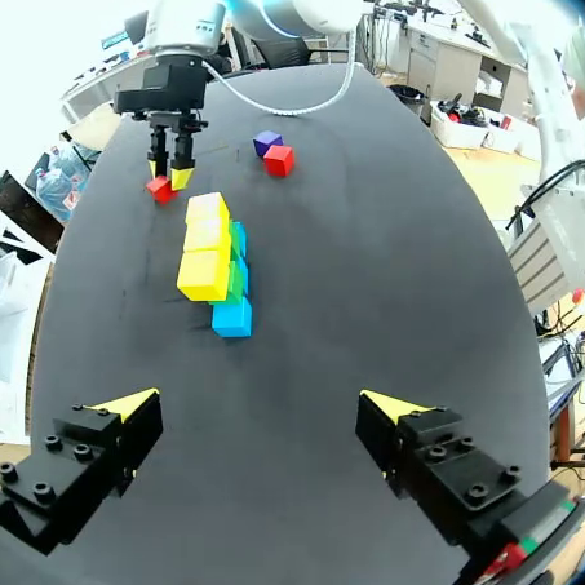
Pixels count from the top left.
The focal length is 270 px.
Operator: With y growing downward, would a filter keeping objects whose y is smaller than the y of the blue cube at (x=233, y=318) keep the purple cube at (x=264, y=140)?
Robot: yes
Operator: Suppose the purple cube at (x=264, y=140) and the yellow cube at (x=203, y=269) traded spots. Would the purple cube at (x=264, y=140) then be nearer the camera than the yellow cube at (x=203, y=269)?
Robot: yes
